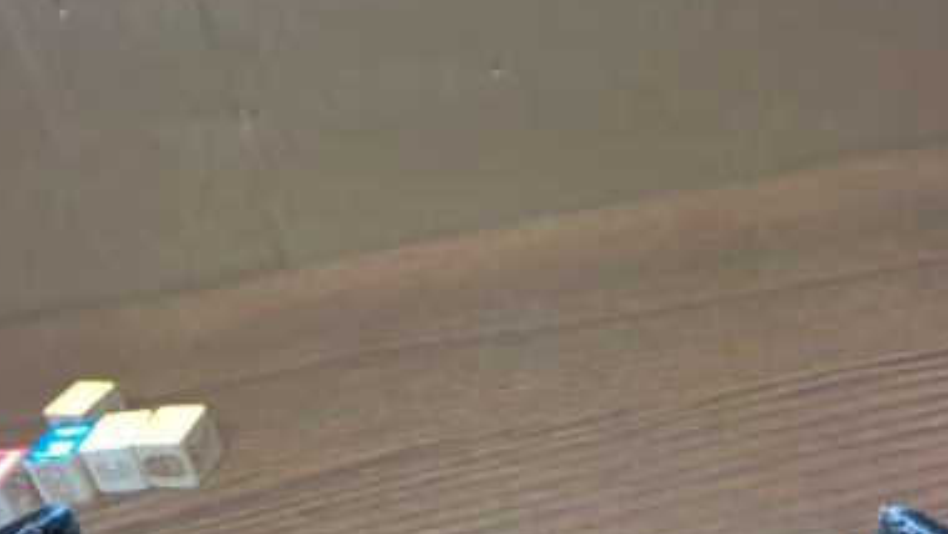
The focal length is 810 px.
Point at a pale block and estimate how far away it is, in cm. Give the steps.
Pixel: (175, 447)
Edges: (135, 446), (220, 446)
Apparent size = 220 - 135 = 85 px
Real size ≈ 4.2 cm
Depth = focal length * real size / apparent size = 810 * 4.2 / 85 = 40.0 cm
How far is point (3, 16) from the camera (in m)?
0.568
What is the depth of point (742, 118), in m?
0.601
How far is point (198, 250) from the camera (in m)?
0.646
